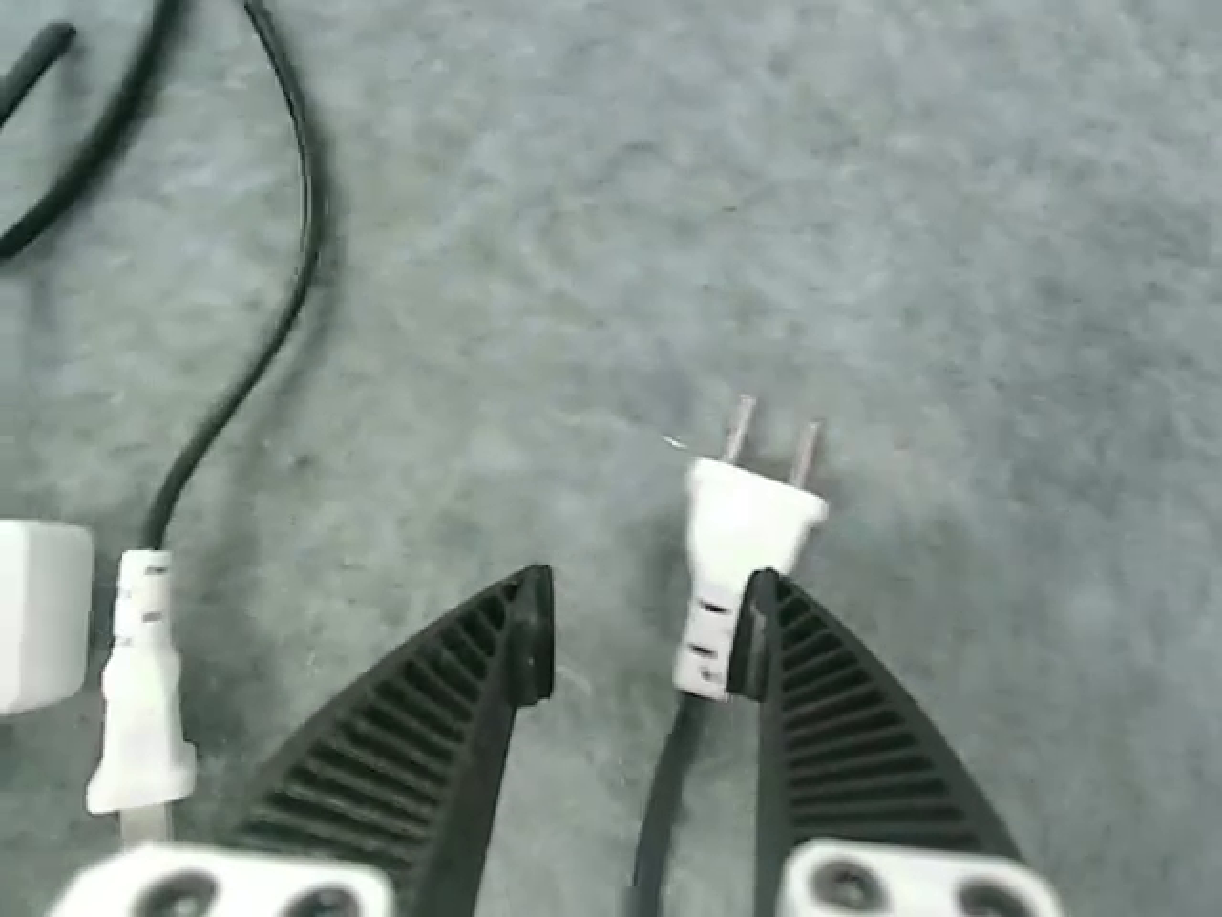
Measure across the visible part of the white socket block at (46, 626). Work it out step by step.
Physical size ≈ 3.0 cm
Edges: (46, 522), (46, 705)
Apparent size = 705 − 522 = 183 px
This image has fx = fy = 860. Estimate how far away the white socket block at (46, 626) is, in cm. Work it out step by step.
Depth = focal length × physical size / apparent size = 860 × 3.0 / 183 = 14.1 cm
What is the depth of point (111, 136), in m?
0.17
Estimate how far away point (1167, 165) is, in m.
0.20
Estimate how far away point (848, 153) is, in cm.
19.2
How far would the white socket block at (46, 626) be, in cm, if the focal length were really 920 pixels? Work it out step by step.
Depth = focal length × physical size / apparent size = 920 × 3.0 / 183 = 15.1 cm
